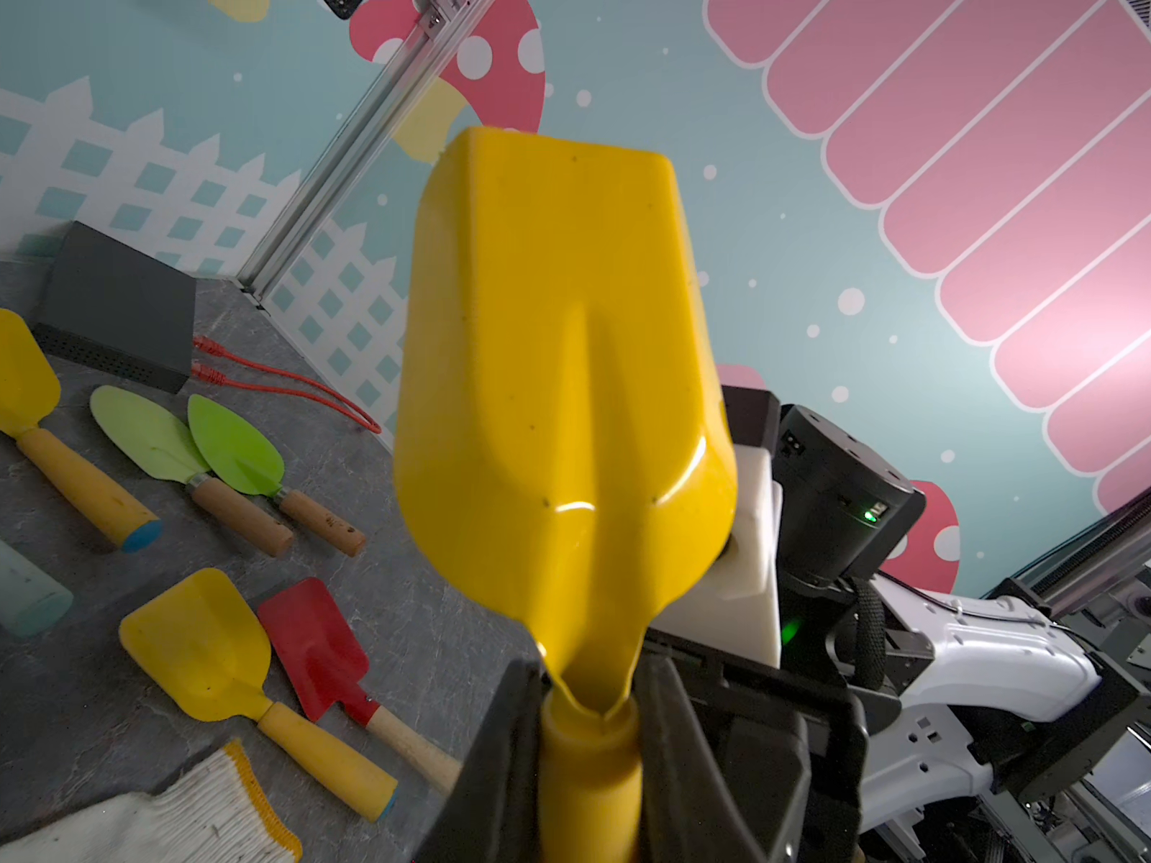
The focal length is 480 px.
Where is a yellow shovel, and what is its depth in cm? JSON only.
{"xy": [564, 454], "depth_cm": 6.9}
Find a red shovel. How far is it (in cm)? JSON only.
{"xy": [314, 642], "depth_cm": 38.7}
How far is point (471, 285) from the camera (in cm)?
7.5
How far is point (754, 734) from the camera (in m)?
0.129
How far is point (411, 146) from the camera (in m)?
0.659
